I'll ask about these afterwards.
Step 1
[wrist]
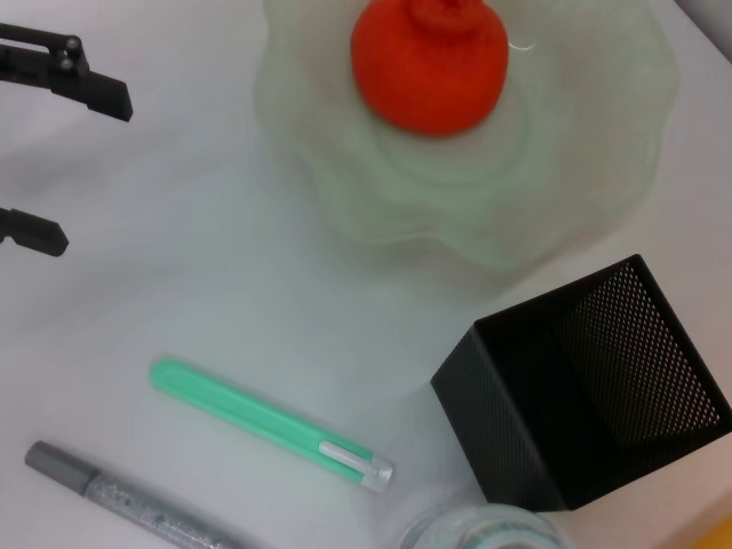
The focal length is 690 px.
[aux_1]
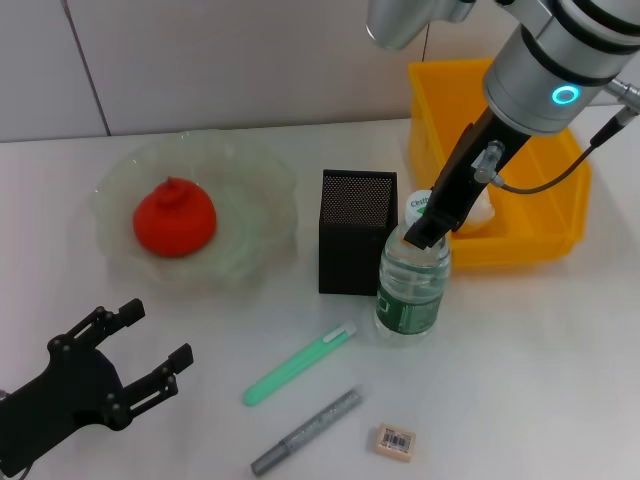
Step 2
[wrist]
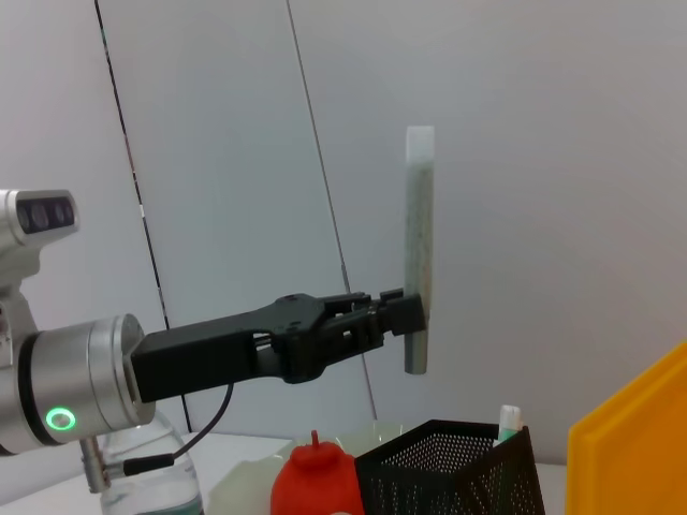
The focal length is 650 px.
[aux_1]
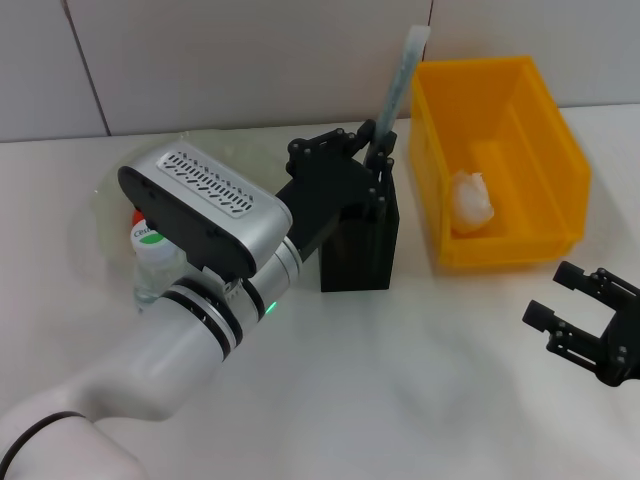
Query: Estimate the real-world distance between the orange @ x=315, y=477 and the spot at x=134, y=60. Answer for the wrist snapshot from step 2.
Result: 66.9 cm
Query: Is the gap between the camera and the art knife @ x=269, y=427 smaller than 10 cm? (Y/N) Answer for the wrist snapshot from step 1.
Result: N
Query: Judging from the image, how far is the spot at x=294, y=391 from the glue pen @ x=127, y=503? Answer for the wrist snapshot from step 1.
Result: 9.0 cm
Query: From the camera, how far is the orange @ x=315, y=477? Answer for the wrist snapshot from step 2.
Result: 52.1 cm
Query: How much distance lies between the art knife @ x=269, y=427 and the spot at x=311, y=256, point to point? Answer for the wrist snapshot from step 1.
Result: 9.3 cm
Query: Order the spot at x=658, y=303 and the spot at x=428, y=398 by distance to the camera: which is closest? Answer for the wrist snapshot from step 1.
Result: the spot at x=658, y=303
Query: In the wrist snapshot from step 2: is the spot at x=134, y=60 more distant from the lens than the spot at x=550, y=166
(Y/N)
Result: Y
